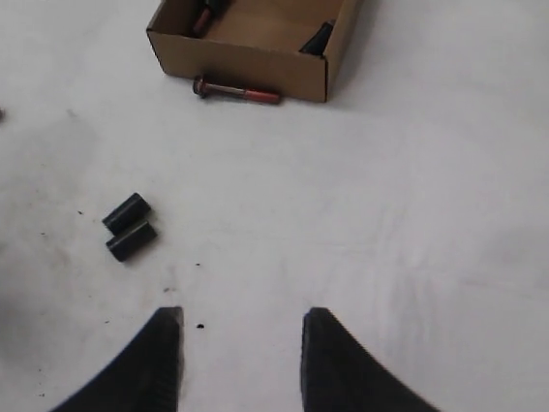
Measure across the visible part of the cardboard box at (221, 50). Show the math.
Real size: about 15.7 cm
Opposite edges: (154, 50), (345, 50)
Apparent size = 345 - 154 = 191 px
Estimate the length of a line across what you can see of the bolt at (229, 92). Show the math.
Real size: about 7.1 cm
Opposite edges: (192, 84), (274, 103)
Apparent size = sqrt((274 - 192)^2 + (103 - 84)^2) = 84 px
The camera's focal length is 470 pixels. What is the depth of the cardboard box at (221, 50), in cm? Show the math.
Depth = focal length * real size / apparent size = 470 * 15.7 / 191 = 38.6 cm
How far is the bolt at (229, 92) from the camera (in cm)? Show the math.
Depth = focal length * real size / apparent size = 470 * 7.1 / 84 = 39.7 cm
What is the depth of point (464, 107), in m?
0.365
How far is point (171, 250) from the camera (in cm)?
34.8
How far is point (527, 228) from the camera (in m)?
0.316
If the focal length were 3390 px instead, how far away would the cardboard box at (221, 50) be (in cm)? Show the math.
Depth = focal length * real size / apparent size = 3390 * 15.7 / 191 = 278.7 cm
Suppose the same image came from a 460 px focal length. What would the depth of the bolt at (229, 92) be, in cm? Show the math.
Depth = focal length * real size / apparent size = 460 * 7.1 / 84 = 38.9 cm
